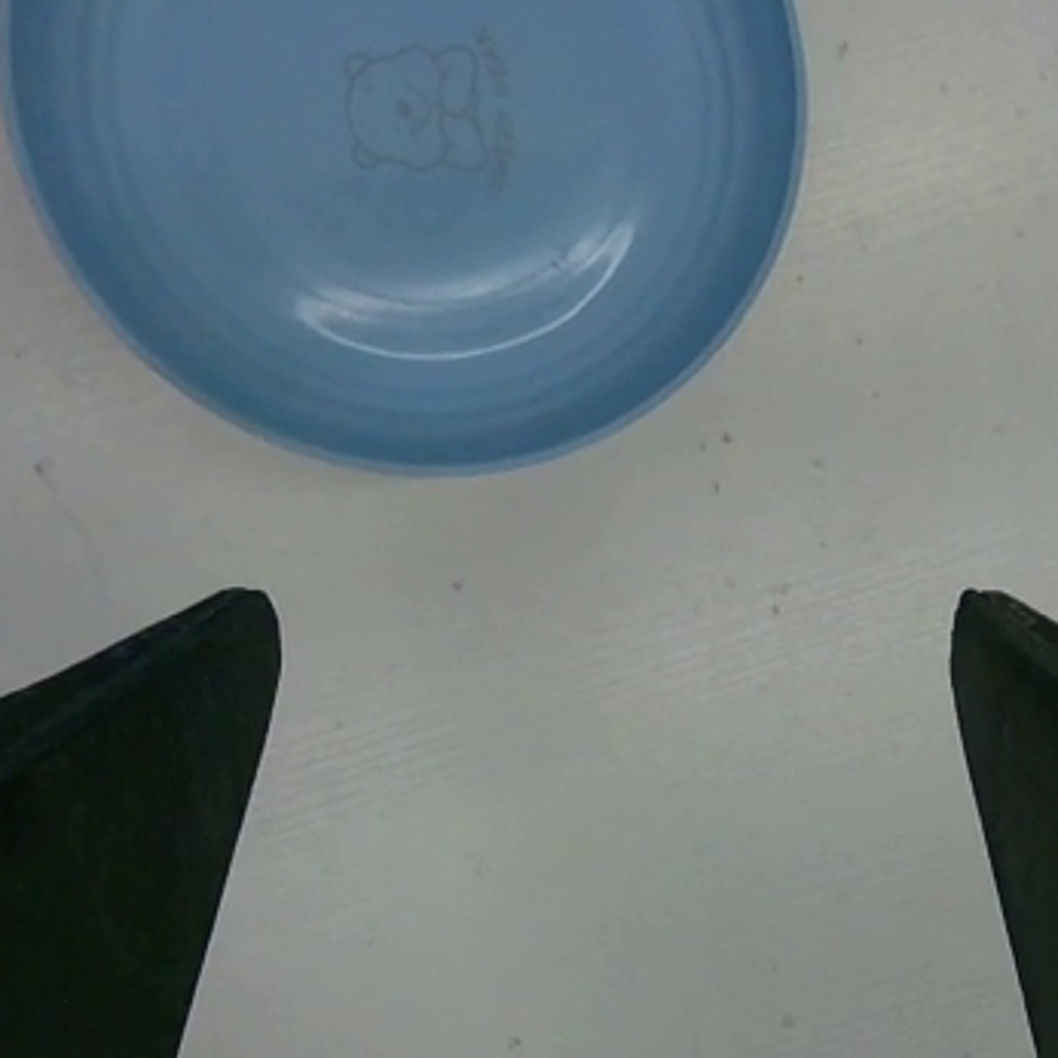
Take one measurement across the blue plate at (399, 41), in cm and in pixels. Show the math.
True size ~ 19.6 cm
Edge pixels: (7, 102), (802, 102)
Size in pixels = 802 - 7 = 795 px
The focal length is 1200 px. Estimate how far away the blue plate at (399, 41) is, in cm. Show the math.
Depth = focal length * true size / size in pixels = 1200 * 19.6 / 795 = 29.6 cm
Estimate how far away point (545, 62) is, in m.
0.32
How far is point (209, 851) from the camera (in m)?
0.13
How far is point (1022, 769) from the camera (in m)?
0.12
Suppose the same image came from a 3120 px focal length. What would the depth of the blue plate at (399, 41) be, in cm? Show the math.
Depth = focal length * true size / size in pixels = 3120 * 19.6 / 795 = 76.9 cm
